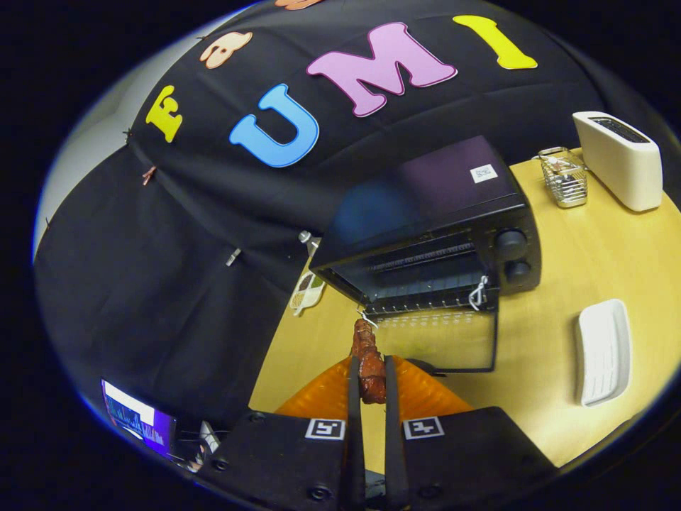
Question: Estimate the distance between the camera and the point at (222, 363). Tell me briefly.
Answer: Close to 91.4 cm.

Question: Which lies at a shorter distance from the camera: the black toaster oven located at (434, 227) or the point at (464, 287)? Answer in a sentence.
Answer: The black toaster oven located at (434, 227) is the nearer one.

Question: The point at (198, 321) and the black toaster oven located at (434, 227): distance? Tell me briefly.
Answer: Roughly 113.7 cm in a straight line.

